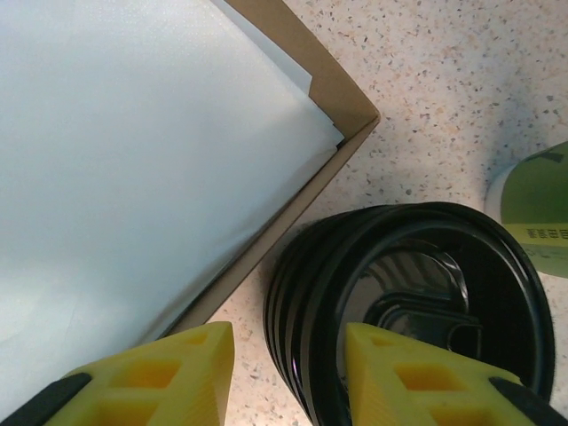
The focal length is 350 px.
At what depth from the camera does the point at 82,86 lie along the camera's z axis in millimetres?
138

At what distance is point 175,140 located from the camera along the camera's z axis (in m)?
0.143

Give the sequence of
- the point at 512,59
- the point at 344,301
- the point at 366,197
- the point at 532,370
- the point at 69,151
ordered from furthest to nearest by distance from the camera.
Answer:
the point at 512,59, the point at 366,197, the point at 69,151, the point at 532,370, the point at 344,301

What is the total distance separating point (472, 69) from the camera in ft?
0.643

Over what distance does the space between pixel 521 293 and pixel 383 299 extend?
0.047 m

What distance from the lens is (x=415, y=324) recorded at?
0.409 feet

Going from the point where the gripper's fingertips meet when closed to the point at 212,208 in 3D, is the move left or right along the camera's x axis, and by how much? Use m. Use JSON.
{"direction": "left", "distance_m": 0.031}

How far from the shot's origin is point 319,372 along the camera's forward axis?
0.304ft

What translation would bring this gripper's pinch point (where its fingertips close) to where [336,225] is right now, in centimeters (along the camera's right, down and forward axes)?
(1.6, -3.0, 2.3)

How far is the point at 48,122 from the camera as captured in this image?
135 mm

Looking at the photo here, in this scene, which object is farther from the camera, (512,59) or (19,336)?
(512,59)

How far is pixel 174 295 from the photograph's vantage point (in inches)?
5.45

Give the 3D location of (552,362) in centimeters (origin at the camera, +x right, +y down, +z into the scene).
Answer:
(9.0, 5.0, 11.5)

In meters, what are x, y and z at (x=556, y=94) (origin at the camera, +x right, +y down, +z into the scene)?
(0.163, -0.071, 0.204)

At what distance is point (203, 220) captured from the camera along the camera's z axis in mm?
143

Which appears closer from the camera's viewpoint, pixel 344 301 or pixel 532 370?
pixel 344 301

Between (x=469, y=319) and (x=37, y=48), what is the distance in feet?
0.653

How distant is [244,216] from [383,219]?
63 millimetres

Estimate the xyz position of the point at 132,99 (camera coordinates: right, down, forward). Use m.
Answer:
(-0.062, -0.046, 0.141)

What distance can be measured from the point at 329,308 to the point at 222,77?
0.106m

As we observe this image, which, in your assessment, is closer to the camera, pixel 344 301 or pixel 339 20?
pixel 344 301

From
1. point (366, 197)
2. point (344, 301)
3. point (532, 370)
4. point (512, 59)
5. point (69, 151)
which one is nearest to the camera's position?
point (344, 301)

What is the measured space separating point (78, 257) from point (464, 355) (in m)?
0.154

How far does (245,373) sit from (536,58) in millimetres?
242

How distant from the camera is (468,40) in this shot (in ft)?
0.646

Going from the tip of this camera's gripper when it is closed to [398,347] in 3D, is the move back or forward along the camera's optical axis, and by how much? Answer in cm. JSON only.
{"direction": "back", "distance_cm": 1.9}

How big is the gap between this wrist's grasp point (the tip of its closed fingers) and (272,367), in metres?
0.081
